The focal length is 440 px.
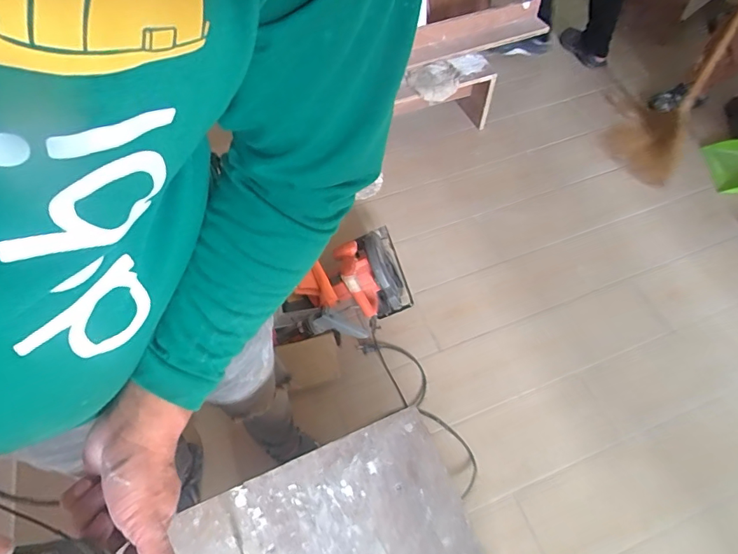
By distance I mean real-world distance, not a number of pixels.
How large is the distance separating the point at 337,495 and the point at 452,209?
1435 millimetres

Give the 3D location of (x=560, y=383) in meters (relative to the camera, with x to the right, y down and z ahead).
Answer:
(0.522, 0.289, 1.211)

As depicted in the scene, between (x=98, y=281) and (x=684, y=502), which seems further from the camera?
(x=684, y=502)

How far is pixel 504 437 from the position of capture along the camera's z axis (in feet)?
3.75

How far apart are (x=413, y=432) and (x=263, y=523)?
0.21 meters

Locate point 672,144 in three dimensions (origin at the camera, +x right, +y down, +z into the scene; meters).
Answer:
(0.890, -0.389, 1.301)

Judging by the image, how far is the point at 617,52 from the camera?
5.563 ft

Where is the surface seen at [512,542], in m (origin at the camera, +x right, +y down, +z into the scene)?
(0.333, 0.616, 1.028)

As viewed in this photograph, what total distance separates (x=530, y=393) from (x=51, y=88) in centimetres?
125.2

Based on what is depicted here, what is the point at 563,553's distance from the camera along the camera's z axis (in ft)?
3.19

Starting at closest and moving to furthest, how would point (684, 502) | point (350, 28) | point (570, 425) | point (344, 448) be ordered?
point (350, 28) → point (344, 448) → point (684, 502) → point (570, 425)

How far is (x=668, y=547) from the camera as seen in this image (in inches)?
37.23

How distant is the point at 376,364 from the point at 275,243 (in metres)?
0.94

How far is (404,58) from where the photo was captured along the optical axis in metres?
0.26

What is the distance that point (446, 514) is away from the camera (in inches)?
20.40

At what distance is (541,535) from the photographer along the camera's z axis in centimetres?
100.3

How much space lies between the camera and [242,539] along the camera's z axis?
20.17 inches

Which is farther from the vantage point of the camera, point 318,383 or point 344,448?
point 318,383

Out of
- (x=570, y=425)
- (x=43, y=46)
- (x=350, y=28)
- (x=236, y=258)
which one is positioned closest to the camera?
(x=43, y=46)

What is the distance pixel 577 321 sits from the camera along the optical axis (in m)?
1.34

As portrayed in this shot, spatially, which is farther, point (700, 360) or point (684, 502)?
point (700, 360)

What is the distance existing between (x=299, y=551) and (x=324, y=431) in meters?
0.68

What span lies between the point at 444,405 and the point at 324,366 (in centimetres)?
33.3
